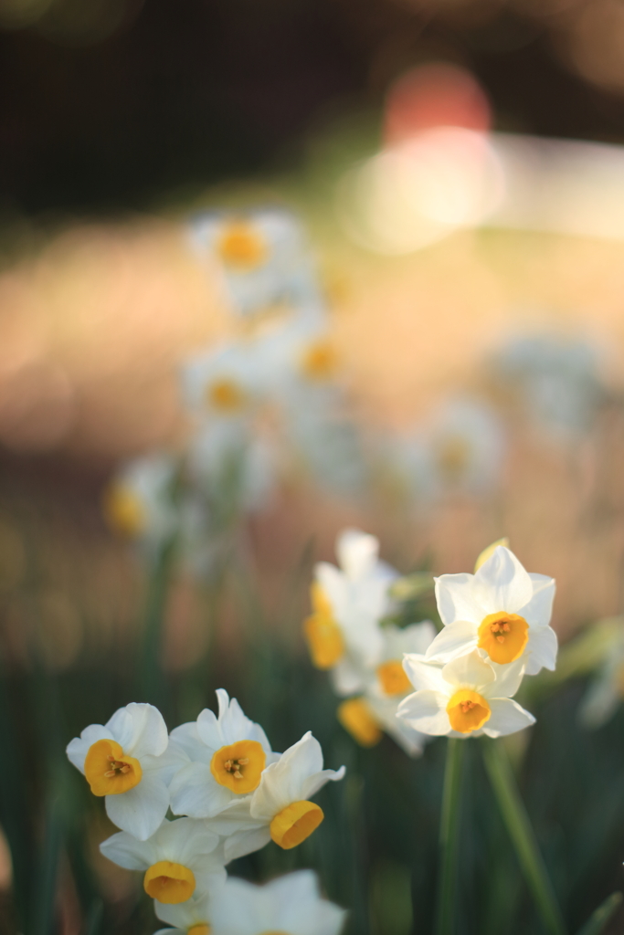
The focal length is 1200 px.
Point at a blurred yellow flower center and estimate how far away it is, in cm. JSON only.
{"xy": [322, 631], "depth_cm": 31.5}
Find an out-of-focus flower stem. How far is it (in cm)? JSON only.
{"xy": [156, 626], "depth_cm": 40.0}
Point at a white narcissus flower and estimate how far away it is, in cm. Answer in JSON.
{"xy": [349, 612], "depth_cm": 31.2}
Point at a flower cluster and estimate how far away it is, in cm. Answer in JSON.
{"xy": [245, 397], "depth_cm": 44.4}
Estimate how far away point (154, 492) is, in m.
0.473
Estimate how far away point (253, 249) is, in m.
0.446
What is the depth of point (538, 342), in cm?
58.1
